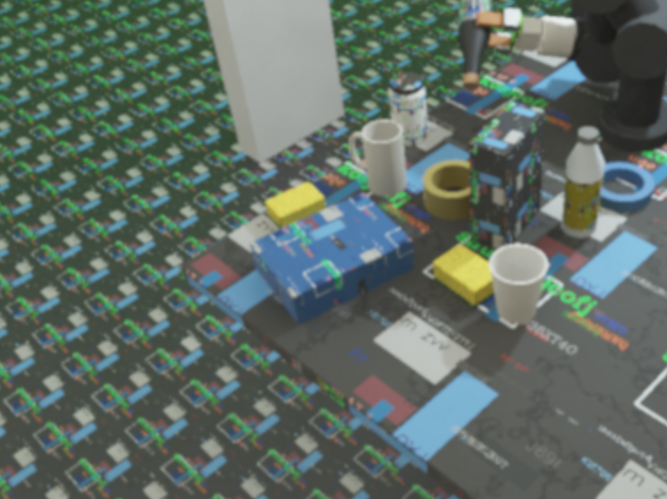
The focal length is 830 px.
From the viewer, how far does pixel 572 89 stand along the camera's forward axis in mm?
1644

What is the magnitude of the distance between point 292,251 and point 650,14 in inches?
27.62

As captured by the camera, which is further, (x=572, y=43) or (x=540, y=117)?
(x=572, y=43)

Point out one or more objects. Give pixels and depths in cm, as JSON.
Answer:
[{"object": "jar", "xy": [408, 106], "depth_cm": 149.8}, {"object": "bottle", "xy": [583, 186], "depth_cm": 124.9}, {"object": "sponge", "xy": [464, 275], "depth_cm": 123.3}]

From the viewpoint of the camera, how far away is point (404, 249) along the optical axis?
1277 millimetres

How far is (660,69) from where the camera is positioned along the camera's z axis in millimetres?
1354

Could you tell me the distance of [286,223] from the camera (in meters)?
1.407

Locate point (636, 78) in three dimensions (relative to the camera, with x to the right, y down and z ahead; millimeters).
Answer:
(522, -297, 1401)

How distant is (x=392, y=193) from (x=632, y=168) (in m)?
0.418

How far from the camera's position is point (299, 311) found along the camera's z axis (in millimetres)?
1237

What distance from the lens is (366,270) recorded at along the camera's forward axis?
4.135 ft

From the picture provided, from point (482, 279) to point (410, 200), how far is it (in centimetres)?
27.1

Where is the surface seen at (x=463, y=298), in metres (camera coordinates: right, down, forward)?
(0.195, 0.075, 1.244)

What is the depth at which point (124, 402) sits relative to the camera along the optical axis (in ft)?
7.805

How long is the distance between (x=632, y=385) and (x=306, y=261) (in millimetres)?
507

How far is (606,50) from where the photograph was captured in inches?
57.61

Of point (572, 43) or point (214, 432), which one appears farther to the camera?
point (214, 432)
